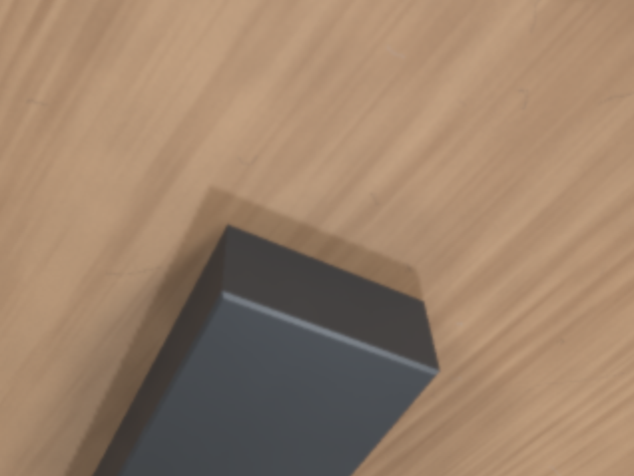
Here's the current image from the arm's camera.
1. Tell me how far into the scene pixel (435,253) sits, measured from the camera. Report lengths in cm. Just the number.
17.4
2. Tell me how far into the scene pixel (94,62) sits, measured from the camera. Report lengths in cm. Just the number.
14.5
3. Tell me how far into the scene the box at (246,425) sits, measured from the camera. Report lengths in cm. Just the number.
16.8
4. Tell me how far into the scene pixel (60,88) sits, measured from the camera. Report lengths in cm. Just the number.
14.8
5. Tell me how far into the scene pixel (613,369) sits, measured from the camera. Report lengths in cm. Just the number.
19.6
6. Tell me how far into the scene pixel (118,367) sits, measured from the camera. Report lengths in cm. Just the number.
18.9
